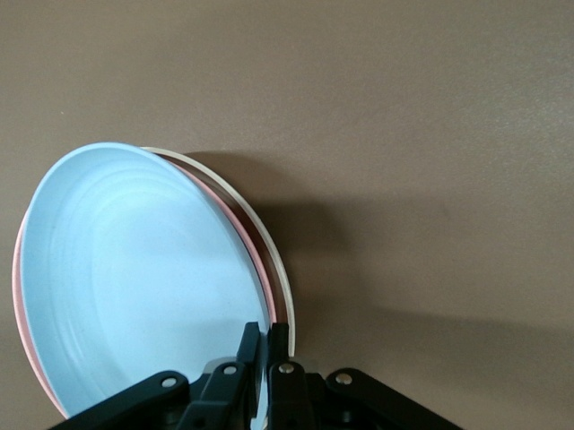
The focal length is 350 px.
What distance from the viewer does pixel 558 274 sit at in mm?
148

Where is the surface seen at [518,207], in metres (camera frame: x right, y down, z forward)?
(0.101, -0.004, 0.152)

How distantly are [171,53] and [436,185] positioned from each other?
173 millimetres

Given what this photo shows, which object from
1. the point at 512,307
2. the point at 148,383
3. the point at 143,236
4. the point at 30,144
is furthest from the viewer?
the point at 30,144

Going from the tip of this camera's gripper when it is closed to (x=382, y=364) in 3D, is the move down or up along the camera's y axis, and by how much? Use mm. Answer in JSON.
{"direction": "down", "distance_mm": 19}

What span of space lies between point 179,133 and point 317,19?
10.3cm

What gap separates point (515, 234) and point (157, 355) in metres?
0.193

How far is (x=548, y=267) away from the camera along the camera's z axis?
15.0 centimetres

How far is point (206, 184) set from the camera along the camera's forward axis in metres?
0.169

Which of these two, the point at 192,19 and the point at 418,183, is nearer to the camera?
the point at 418,183

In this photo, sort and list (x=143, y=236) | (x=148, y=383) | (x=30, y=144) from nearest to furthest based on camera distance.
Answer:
1. (x=148, y=383)
2. (x=143, y=236)
3. (x=30, y=144)

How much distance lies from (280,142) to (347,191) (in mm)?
46

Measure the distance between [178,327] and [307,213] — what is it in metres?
0.093

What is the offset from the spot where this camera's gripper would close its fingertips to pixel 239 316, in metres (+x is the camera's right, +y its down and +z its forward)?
(-0.014, -0.010, 0.009)

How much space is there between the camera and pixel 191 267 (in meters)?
0.179

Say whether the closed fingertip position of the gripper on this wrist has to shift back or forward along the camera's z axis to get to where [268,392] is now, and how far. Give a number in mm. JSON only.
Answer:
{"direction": "back", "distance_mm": 59}

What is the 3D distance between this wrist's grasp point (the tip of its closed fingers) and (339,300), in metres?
0.047

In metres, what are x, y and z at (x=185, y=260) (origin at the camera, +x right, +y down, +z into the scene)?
(-0.054, 0.023, 0.179)

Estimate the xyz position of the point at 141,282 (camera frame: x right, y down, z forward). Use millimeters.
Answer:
(-82, 37, 191)

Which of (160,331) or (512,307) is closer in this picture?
(512,307)

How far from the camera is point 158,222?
0.586 ft

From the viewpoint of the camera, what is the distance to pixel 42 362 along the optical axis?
196 millimetres

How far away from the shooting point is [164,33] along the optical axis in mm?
213

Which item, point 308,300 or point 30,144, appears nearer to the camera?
point 308,300

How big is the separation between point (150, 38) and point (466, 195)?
0.679ft

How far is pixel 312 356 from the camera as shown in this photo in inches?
7.69

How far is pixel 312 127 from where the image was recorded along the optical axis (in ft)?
0.607
